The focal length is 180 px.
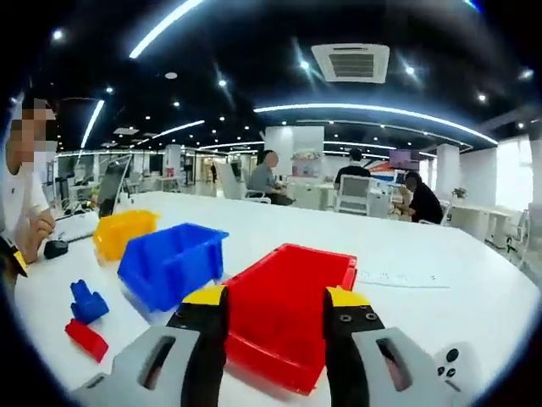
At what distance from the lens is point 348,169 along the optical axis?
2.343 meters

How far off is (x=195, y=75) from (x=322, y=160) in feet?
10.296

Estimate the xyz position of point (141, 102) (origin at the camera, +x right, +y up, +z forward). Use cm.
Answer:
(-305.0, 234.7, 271.4)

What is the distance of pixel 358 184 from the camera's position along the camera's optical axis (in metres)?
2.256

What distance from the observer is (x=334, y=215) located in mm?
812

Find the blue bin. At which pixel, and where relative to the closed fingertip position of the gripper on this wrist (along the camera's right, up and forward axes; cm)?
(172, 263), offset (-13.4, -1.4, 5.2)

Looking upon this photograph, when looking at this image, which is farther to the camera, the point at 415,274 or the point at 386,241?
the point at 386,241

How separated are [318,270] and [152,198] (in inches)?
48.63

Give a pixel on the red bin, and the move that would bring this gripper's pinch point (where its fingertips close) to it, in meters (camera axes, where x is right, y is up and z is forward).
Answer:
(288,314), offset (0.006, -0.090, 0.079)

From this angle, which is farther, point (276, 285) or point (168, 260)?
point (276, 285)

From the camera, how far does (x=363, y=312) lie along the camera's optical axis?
6.9cm

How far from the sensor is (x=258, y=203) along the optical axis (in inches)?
40.58

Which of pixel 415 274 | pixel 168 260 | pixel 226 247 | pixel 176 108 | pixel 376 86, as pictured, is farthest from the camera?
pixel 176 108

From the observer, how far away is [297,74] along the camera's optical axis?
94.12 inches

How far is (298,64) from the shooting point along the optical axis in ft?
6.888

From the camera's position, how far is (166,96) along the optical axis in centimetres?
279.2

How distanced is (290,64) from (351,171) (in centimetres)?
190.6

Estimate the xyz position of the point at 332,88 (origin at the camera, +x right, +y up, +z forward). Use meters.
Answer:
(1.064, 2.163, 2.699)

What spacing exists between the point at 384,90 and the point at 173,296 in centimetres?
368.0
